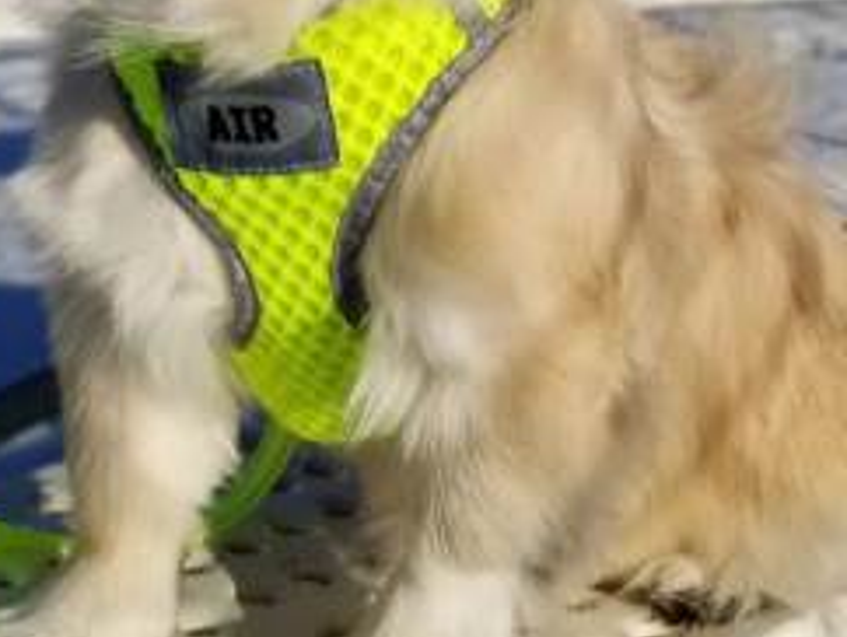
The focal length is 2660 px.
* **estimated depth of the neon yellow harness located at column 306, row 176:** 28.5 inches
